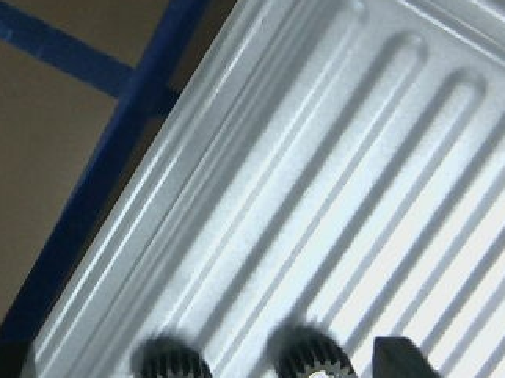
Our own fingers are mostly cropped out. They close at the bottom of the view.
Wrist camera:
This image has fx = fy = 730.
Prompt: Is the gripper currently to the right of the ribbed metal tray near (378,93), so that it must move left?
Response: no

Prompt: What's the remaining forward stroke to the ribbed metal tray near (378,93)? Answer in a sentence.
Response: Only counting the approach direction, the ribbed metal tray near (378,93) is forward of the fingertip plane by 53 mm.

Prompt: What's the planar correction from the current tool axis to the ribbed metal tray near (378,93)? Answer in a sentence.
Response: The sideways and vertical offset from the gripper's axis to the ribbed metal tray near (378,93) is 53 mm right and 56 mm up.

